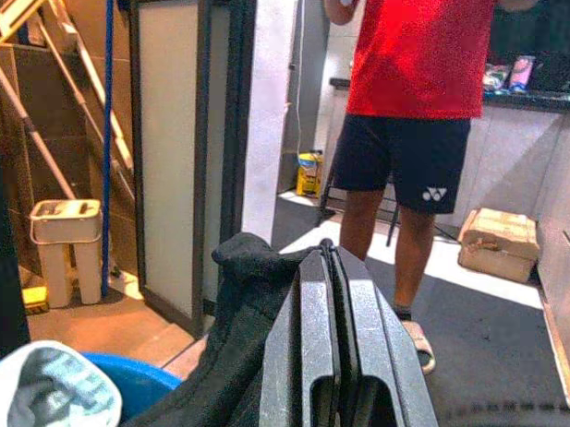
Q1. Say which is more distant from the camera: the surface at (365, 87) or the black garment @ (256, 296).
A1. The surface at (365, 87), I'd say.

